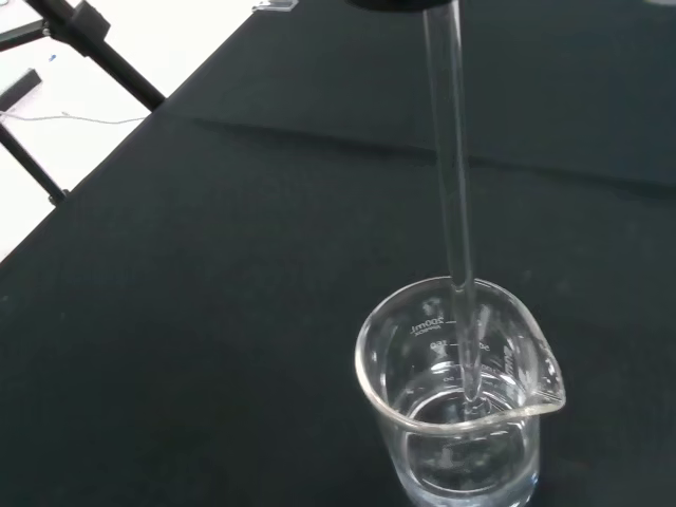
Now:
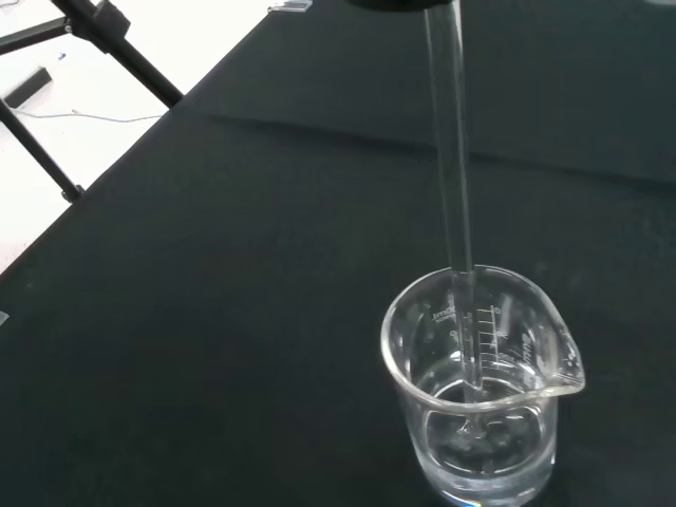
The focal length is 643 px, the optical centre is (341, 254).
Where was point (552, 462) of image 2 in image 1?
[535, 477]
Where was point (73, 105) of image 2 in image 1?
[63, 107]
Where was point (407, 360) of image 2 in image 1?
[382, 376]
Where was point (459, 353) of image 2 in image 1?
[443, 364]
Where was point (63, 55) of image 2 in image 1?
[53, 56]
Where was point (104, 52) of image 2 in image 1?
[83, 55]
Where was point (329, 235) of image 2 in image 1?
[311, 241]
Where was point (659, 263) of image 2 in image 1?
[646, 269]
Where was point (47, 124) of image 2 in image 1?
[35, 126]
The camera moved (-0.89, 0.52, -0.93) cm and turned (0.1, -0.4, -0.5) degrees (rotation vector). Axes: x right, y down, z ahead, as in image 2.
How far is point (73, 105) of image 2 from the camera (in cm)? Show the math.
In image 1: (63, 107)
Lens distortion: small
Corrected for the turn = (63, 107) rotated by (-0.1, 0.4, 0.5) degrees = (70, 106)
Disparity in x = 70 - 73 = -3 px, too small to triangulate
Depth by eye ≈ 209.8 cm
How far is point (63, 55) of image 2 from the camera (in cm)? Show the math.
In image 1: (53, 56)
Lens distortion: small
Corrected for the turn = (53, 56) rotated by (-0.1, 0.4, 0.5) degrees = (60, 55)
Disparity in x = 60 - 63 = -3 px, too small to triangulate
Depth by eye ≈ 237.1 cm
